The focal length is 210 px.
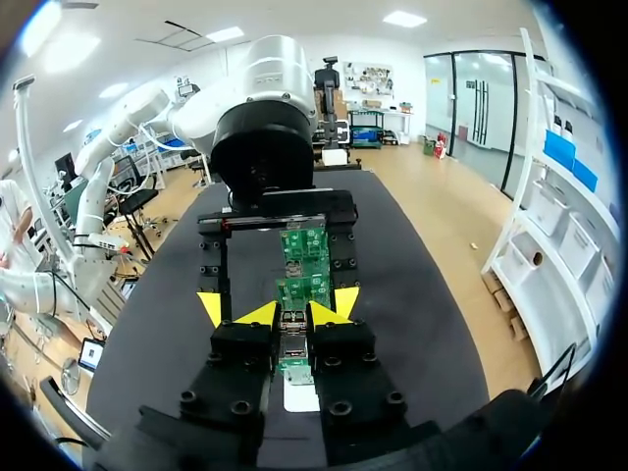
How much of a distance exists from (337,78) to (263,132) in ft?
7.155

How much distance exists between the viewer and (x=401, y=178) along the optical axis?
241.3 centimetres

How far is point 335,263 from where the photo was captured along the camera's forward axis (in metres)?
0.153

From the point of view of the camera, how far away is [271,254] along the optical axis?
43.8 centimetres

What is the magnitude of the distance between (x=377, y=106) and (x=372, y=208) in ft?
12.760

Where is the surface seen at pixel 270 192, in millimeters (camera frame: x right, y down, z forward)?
(-25, -29, 163)

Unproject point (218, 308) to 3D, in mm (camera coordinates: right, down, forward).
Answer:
(-67, 64, 149)

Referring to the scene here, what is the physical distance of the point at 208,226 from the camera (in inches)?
6.60

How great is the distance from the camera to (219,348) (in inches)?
2.73

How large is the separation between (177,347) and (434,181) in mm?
2966

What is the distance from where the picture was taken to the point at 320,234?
9.81 inches

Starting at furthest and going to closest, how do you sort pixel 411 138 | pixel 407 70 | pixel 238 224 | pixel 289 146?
pixel 411 138 > pixel 407 70 > pixel 238 224 > pixel 289 146

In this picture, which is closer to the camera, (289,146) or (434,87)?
(289,146)

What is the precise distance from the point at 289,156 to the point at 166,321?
0.377m

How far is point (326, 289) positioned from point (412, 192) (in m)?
2.312

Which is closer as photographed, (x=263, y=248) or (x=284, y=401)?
(x=284, y=401)

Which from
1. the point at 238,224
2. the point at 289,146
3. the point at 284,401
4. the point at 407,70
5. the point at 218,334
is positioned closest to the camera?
the point at 218,334

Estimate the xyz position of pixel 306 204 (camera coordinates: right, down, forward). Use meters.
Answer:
(0.004, -0.019, 0.164)

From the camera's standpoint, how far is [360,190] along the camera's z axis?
63.2 centimetres

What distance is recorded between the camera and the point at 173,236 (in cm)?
53.2

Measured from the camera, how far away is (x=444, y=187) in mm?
2139

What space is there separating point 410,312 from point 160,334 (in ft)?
1.443

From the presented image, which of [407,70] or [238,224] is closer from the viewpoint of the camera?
[238,224]
